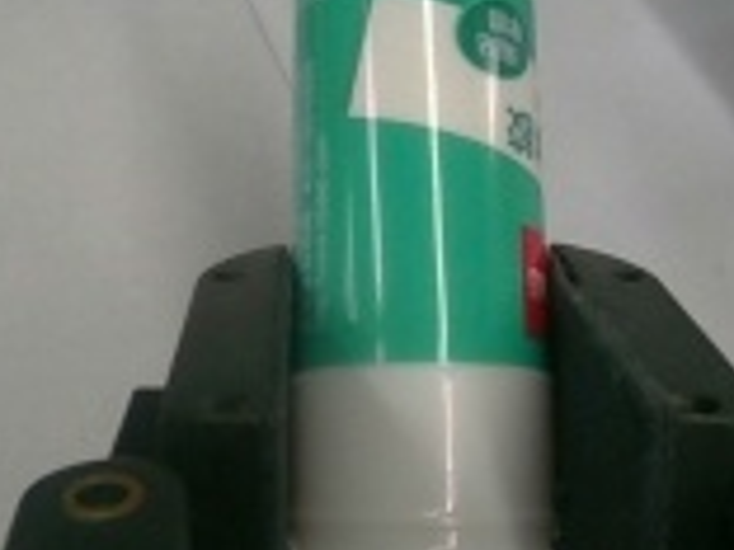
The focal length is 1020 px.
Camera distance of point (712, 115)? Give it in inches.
7.5
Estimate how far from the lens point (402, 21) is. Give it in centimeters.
8.3
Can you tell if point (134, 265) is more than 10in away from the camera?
no
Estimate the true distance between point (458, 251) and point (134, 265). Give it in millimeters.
112
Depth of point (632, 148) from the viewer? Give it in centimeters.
18.8
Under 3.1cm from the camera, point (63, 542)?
no
